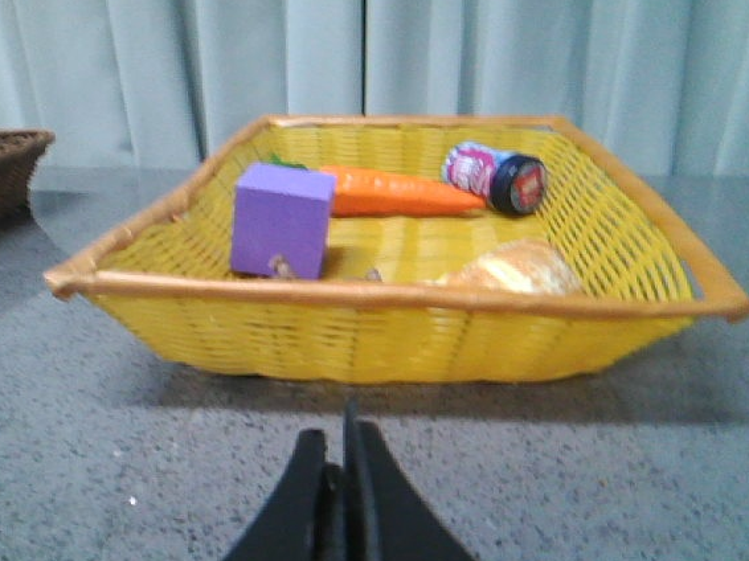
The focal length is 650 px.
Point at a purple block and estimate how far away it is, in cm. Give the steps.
Location: (283, 204)
Edges: (234, 214), (327, 229)
Size in the image = √((327 − 234)² + (229 − 214)²) = 94 px
Physical size ≈ 5.9 cm
Depth = focal length × physical size ÷ size in the image = 650 × 5.9 ÷ 94 = 40.8 cm
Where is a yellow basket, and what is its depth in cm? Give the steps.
Location: (207, 330)
Edges: (82, 250), (708, 250)
Size in the image = 708 − 82 = 626 px
Physical size ≈ 29.1 cm
Depth = focal length × physical size ÷ size in the image = 650 × 29.1 ÷ 626 = 30.2 cm
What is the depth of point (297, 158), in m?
0.60
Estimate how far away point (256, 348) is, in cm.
29.1
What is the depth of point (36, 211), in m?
0.62
